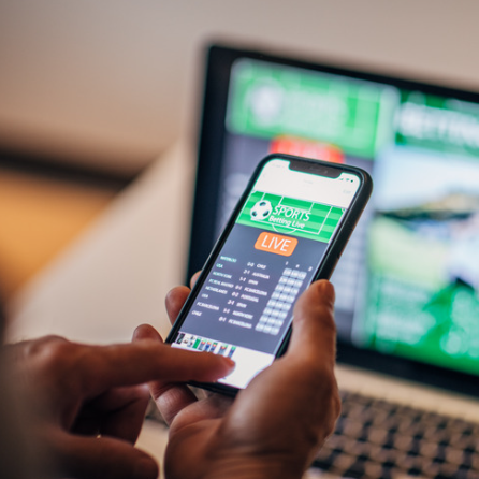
How distant is the smartphone at column 269, row 261 from the surface at column 472, row 243, in metres? Leave out the unit. 0.226
Out of the surface at column 472, row 243 and the smartphone, which one is the farther away? surface at column 472, row 243
I want to know how far the laptop screen at column 421, row 212 is from the camera. Measure in metres. Leave out the unit. 0.770
Between the surface at column 415, row 194 and the laptop screen at column 421, row 212, what's the distance, in metres? Leave out the unit. 0.013
